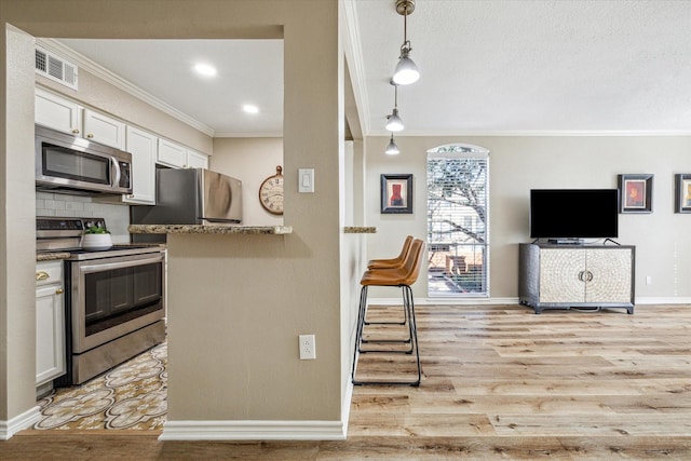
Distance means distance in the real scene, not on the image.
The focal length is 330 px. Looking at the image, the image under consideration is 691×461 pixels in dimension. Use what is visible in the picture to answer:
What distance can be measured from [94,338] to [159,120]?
227 centimetres

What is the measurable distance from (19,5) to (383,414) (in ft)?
9.43

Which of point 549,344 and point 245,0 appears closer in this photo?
point 245,0

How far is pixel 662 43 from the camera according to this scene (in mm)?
2359

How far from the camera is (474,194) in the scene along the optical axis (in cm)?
458

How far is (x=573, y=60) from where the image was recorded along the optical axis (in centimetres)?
261

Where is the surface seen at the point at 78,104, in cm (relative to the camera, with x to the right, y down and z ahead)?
(-207, -98, 256)

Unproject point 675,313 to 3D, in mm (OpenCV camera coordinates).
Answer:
(4001, 1008, 4016)

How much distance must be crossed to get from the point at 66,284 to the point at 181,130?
233 centimetres

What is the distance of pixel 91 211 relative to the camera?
299 centimetres

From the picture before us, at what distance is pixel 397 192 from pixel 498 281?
182 cm

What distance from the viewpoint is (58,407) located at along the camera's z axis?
196 centimetres

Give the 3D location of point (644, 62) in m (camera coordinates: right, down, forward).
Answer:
(2.37, -1.33, 2.62)

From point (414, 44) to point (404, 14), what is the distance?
1.40 ft

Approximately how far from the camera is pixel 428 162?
457 cm

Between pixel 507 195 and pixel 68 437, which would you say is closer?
pixel 68 437

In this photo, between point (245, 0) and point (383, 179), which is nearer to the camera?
point (245, 0)

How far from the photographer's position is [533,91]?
3.19 m

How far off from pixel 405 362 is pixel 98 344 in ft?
7.27

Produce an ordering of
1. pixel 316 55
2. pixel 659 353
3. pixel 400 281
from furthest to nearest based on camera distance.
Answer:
1. pixel 659 353
2. pixel 400 281
3. pixel 316 55

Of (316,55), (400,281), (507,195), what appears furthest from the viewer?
(507,195)

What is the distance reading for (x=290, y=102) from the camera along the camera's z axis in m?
1.63

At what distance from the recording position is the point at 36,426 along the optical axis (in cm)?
177
